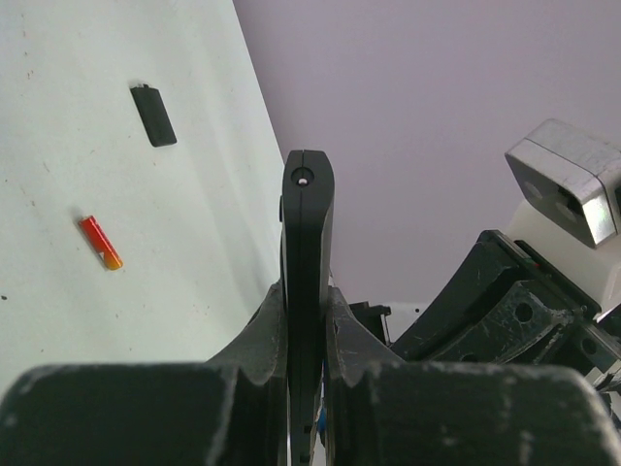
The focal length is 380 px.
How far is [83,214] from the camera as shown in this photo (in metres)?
0.274

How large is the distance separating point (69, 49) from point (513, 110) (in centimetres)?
67.2

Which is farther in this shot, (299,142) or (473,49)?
(299,142)

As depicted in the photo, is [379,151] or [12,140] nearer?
[12,140]

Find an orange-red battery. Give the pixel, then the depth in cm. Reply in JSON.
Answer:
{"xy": [101, 242], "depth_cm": 27.4}

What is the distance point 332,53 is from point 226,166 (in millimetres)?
357

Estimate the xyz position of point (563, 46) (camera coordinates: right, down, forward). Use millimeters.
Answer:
(413, -315, 622)

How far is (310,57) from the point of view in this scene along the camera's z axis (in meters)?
0.718

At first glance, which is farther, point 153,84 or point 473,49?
point 473,49

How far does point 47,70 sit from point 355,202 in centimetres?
59.8

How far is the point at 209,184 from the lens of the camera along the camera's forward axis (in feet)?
1.483

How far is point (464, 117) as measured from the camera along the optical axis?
69.6cm

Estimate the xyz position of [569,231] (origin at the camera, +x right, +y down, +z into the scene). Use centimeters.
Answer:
(11.2, -0.2, 16.5)

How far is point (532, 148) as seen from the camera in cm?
15.5

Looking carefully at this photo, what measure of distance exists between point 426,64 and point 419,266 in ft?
1.310

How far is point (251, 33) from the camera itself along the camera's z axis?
2.372 feet

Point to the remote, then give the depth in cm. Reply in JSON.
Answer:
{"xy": [307, 234], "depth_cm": 9.1}

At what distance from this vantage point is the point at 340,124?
748 millimetres

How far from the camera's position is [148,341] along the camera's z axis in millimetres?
309
